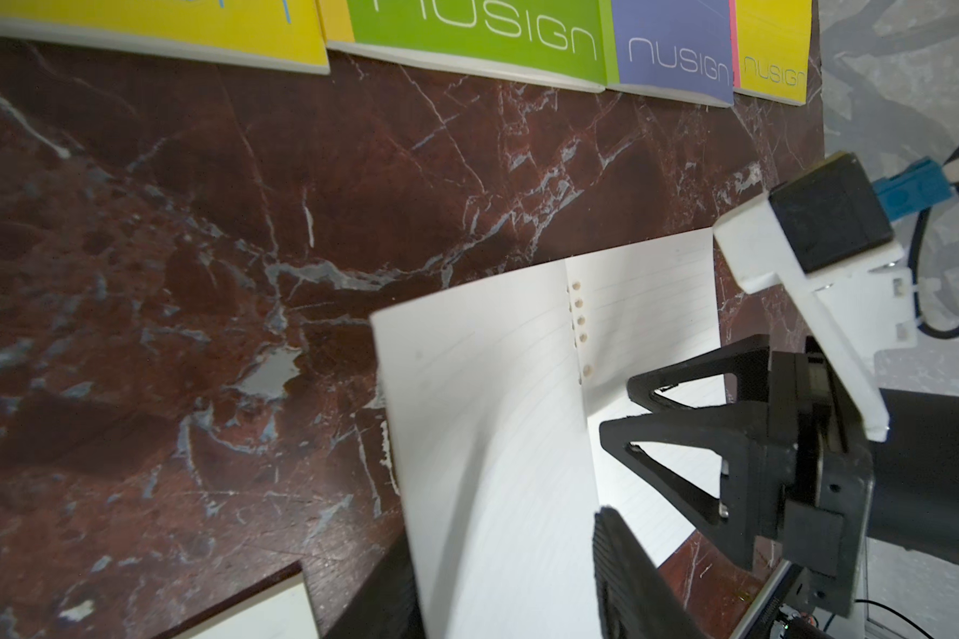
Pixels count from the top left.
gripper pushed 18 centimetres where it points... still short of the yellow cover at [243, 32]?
No.
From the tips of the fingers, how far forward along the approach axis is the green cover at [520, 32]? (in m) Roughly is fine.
Around 0.14 metres.
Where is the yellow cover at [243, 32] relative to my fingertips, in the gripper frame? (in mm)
Left: 88 millimetres / up: 114 millimetres / forward: 82 millimetres.
